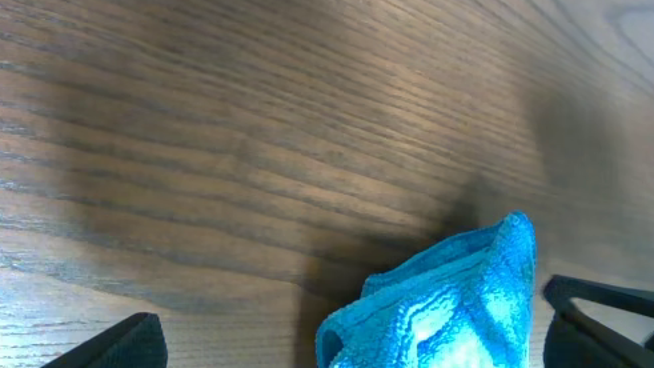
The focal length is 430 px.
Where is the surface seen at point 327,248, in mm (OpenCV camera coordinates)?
(0, 33, 221)

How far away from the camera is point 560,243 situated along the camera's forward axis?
0.324 meters

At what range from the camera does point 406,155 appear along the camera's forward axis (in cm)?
24.5

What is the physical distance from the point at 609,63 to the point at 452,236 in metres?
0.247

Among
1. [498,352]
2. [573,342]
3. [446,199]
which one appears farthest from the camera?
[446,199]

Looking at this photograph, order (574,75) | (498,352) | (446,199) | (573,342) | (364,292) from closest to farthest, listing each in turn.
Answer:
(573,342) → (498,352) → (364,292) → (446,199) → (574,75)

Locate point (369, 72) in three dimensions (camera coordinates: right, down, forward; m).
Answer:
(0.023, -0.060, 0.231)

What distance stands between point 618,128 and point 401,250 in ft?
0.857

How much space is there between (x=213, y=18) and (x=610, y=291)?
0.775 feet

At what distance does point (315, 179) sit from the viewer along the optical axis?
0.710 feet

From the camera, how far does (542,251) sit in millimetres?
314

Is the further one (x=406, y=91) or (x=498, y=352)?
(x=406, y=91)

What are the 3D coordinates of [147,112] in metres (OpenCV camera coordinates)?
(-0.072, -0.029, 0.177)

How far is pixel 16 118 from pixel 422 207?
0.640 feet

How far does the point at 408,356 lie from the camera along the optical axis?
16.3cm

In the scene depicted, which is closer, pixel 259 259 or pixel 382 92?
pixel 259 259

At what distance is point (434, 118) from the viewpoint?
25.5 centimetres

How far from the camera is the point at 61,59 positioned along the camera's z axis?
16.2 cm

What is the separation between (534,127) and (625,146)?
0.136 metres

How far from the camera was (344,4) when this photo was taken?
222 millimetres

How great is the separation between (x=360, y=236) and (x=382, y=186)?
31mm

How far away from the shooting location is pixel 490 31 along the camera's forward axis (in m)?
0.279
